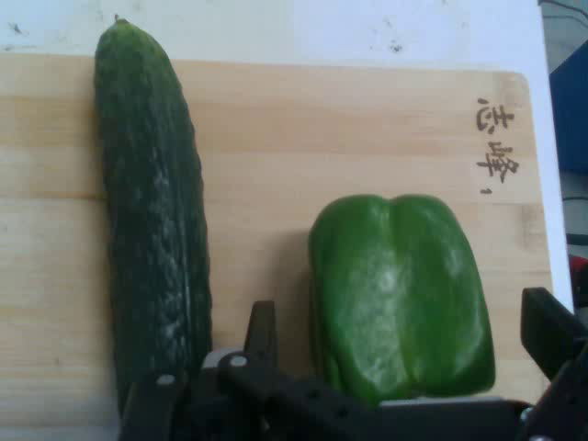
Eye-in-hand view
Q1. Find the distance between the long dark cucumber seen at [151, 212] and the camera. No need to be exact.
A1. ~21 centimetres

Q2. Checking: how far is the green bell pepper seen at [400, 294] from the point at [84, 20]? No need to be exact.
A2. ~20 centimetres

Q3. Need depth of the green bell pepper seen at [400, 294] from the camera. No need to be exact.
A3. ~20 centimetres

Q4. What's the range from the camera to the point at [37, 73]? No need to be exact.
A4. ~26 centimetres

